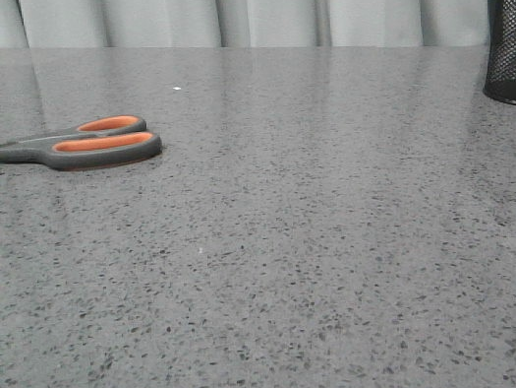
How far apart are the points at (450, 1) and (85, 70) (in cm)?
53.1
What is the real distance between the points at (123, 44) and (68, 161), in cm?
45.4
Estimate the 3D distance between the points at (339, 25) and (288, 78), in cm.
10.3
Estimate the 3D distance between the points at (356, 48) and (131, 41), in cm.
33.0
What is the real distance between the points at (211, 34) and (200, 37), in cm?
1.7
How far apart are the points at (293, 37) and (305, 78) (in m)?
0.06
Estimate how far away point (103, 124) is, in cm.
37.2
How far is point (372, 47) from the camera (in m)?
0.68
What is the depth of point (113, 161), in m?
0.32
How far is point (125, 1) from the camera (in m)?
0.69
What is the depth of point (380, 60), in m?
0.68
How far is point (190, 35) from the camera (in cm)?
66.7
